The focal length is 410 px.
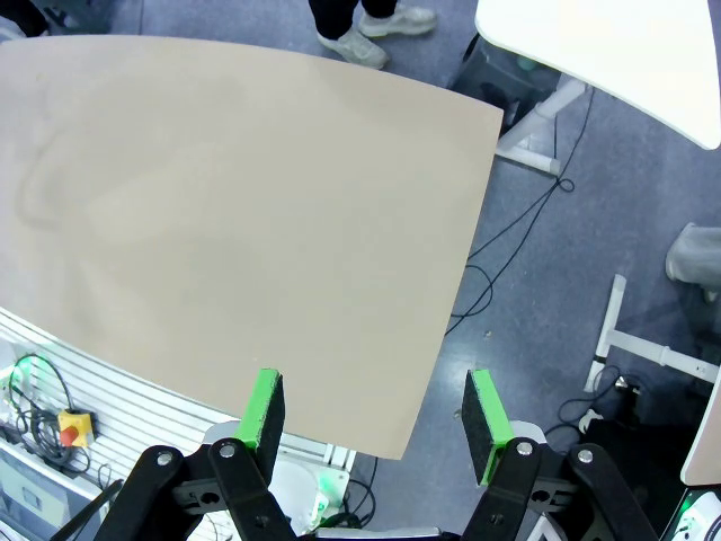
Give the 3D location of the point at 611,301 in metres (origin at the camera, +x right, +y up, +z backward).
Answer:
(1.019, -0.090, -1.467)

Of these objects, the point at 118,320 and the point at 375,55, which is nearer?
the point at 118,320

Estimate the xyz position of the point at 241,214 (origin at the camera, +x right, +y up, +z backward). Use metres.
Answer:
(-0.189, 0.101, -0.612)

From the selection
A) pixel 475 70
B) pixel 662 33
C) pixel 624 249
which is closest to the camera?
pixel 662 33

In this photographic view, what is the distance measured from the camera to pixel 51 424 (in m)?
0.763

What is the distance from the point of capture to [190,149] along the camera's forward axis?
0.608m

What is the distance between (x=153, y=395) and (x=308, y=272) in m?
0.470

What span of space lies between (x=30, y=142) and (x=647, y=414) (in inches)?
94.32

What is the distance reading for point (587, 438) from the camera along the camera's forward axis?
1.412 meters

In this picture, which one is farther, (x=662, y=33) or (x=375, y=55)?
(x=375, y=55)

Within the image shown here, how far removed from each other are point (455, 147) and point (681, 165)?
64.19 inches

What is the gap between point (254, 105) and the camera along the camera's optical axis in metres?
0.604

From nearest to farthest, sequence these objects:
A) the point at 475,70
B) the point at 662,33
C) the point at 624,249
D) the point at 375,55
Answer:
the point at 662,33
the point at 475,70
the point at 375,55
the point at 624,249

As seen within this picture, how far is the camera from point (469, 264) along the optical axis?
1503 millimetres

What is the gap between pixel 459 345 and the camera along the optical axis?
4.990 feet

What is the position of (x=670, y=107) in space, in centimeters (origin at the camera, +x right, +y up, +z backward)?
(62.3, 34.8, -60.4)

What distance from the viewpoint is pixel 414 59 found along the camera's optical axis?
1.461 meters

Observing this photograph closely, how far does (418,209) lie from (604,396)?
146.0 cm

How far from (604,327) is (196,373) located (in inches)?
59.90

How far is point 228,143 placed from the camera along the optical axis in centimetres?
60.7

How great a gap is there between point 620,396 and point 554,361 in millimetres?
404

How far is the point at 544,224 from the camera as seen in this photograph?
1.487m

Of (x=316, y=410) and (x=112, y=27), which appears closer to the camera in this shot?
(x=316, y=410)
